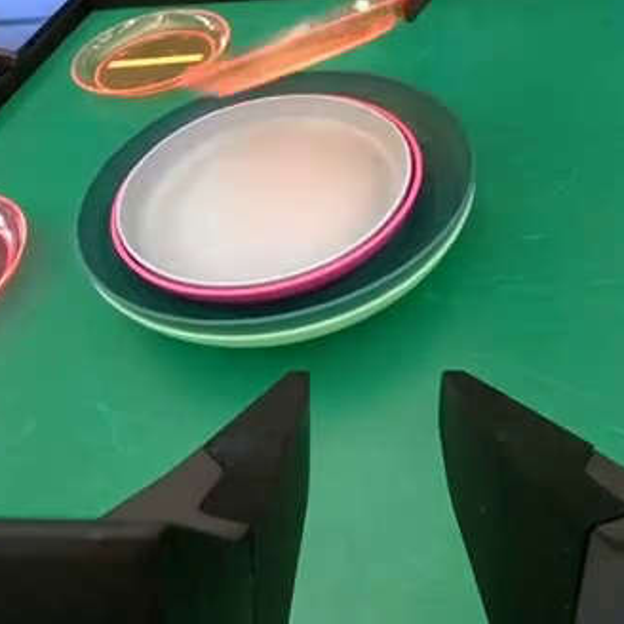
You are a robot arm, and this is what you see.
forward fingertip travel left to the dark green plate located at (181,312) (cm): 19.8
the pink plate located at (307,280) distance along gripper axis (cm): 19.9
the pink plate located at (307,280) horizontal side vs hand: left
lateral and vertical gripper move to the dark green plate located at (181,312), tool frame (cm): left 8.0; down 6.5
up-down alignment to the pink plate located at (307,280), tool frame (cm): down 4.7
